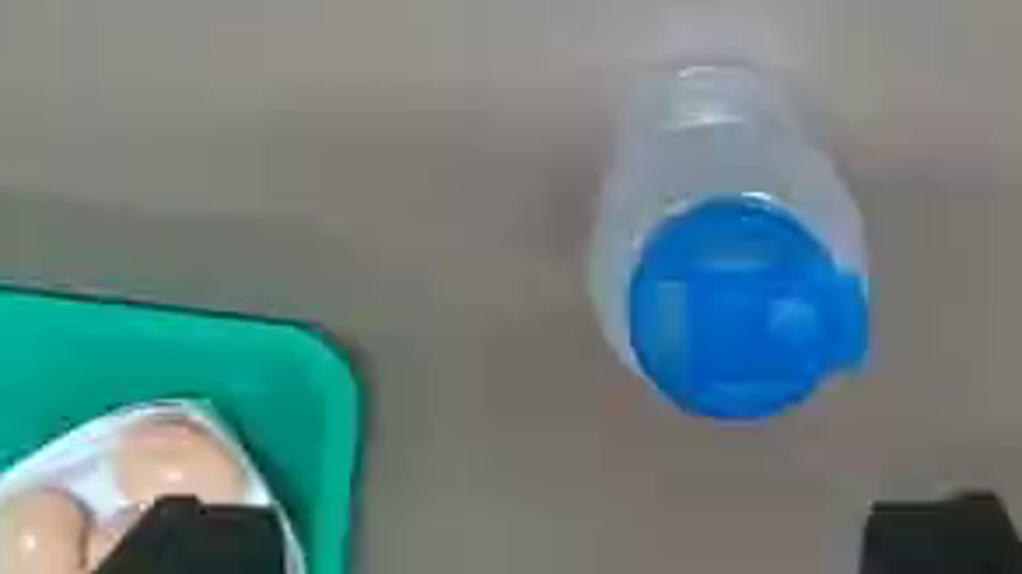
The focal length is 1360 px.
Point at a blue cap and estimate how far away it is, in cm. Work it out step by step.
Pixel: (747, 316)
Edge pixels: (656, 229), (814, 387)
Span in the image = √((814 − 656)² + (387 − 229)²) = 223 px
Actual span ≈ 6.2 cm
Distance = focal length × actual span ÷ span in the image = 1360 × 6.2 ÷ 223 = 37.8 cm
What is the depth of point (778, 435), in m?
0.64
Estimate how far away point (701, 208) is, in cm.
38.7
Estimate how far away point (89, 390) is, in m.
0.63
